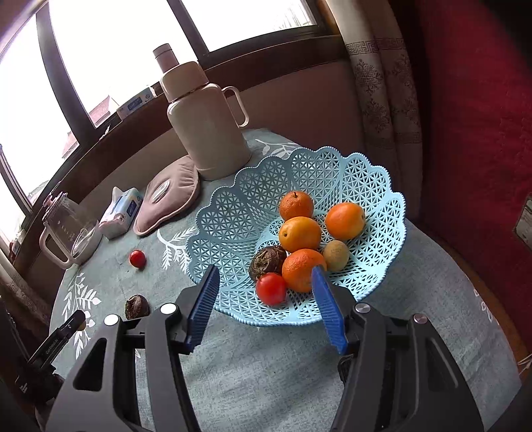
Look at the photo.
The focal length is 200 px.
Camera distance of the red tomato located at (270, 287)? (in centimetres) That's 15.9 centimetres.
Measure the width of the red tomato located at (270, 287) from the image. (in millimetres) About 26 millimetres.
